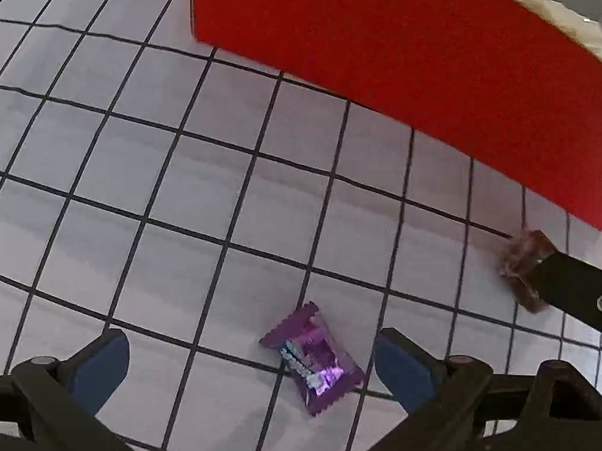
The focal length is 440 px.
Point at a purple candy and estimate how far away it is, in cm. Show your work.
Position in the image: (324, 372)
Edge pixels: (292, 373), (336, 342)
Span in pixels = sqrt((336 - 292)**2 + (373 - 342)**2) = 54 px
True span ~ 2.2 cm
Distance from the camera = focal length * true span / span in pixels = 440 * 2.2 / 54 = 17.9 cm
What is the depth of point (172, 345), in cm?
17.9
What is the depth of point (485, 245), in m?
0.208
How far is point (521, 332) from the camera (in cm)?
19.6
